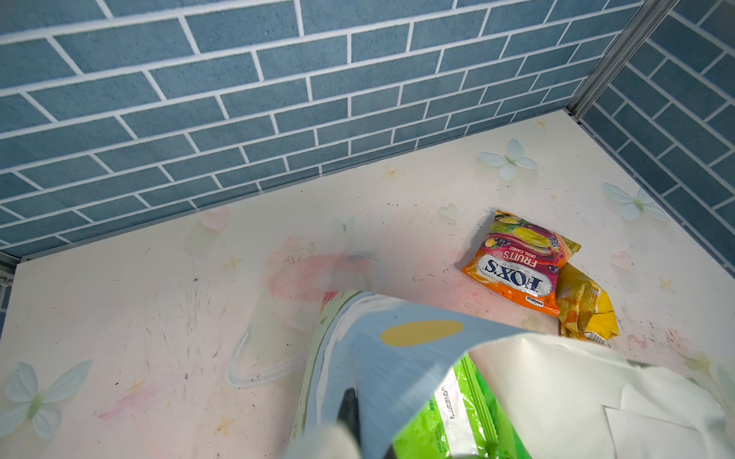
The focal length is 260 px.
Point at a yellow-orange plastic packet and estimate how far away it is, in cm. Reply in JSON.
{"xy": [521, 257], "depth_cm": 38.2}
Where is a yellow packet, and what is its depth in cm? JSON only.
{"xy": [588, 319], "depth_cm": 32.7}
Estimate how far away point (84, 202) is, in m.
0.411
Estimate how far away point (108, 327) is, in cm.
38.6
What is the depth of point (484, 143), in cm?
55.6
